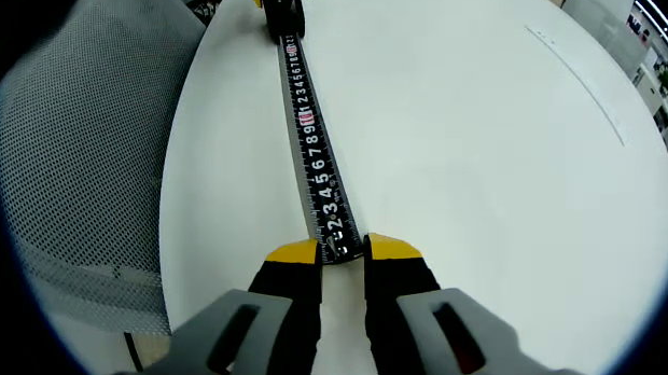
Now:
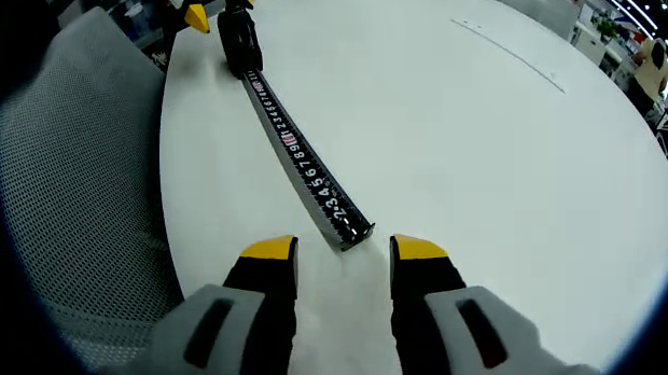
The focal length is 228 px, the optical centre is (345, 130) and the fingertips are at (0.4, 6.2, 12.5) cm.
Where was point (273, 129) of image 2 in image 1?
[291, 104]
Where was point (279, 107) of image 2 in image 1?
[307, 79]
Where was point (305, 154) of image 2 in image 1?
[318, 139]
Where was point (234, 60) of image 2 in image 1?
[273, 23]
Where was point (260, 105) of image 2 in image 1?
[286, 74]
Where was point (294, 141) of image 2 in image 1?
[311, 121]
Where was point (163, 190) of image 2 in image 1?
[168, 151]
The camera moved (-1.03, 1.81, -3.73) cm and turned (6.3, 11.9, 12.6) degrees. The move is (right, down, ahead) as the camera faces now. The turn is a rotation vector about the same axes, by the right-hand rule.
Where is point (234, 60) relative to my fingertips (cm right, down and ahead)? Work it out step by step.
Same point in image 1: (273, 23)
Lens distortion: too large to triangulate
Estimated depth ≈ 26.2 cm
Right of the camera ≈ -14.5 cm
Down from the camera ≈ -9.1 cm
Offset = (right, down, depth) - fingertips = (-14.5, -9.1, 26.2) - (0.4, 6.2, 12.5) = (-14.9, -15.3, 13.7) cm
Would the fingertips close on that exact spot? no
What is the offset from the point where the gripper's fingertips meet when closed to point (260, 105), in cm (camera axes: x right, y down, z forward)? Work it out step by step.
Same point in image 1: (286, 74)
Lens distortion: too large to triangulate
Estimated depth ≈ 22.9 cm
Right of the camera ≈ -9.1 cm
Down from the camera ≈ -2.7 cm
Offset = (right, down, depth) - fingertips = (-9.1, -2.7, 22.9) - (0.4, 6.2, 12.5) = (-9.5, -8.9, 10.4) cm
Would the fingertips close on that exact spot? no
